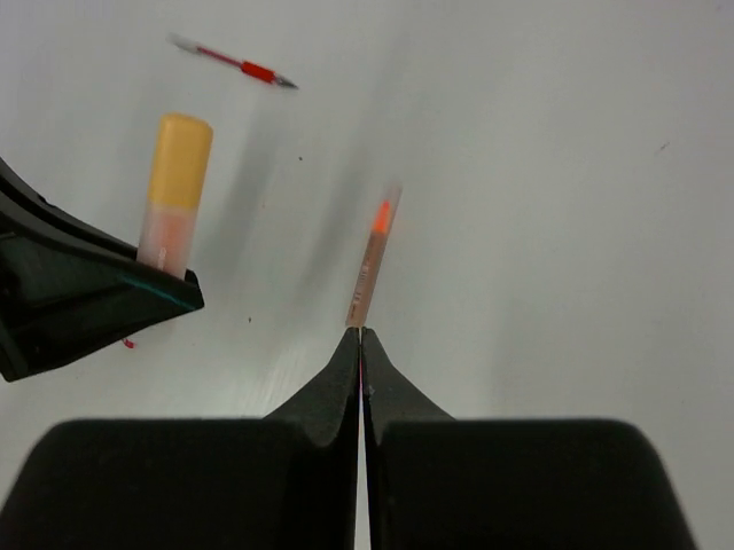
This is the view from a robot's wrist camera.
Which side edge of the image is the orange-capped pen at x=385, y=212 not nearer to than the orange cap at x=185, y=136, left or right?
Answer: left
Of the orange-capped pen at x=385, y=212 and the red pen at x=250, y=69, how many sit further right in the photo than the red pen at x=250, y=69: one or none?
Answer: one
To back away from the orange cap at x=185, y=136, should the gripper move toward the right or left side of the image?
Answer: right
If someone denied that the red pen at x=250, y=69 is nearer the camera than the orange cap at x=185, y=136, would they be right or wrong?
Answer: right
Suppose the lens is sharp at the distance of the orange-capped pen at x=385, y=212. Is the orange cap at x=185, y=136 blurry from being in front of the focus or behind the focus?
Answer: in front of the focus
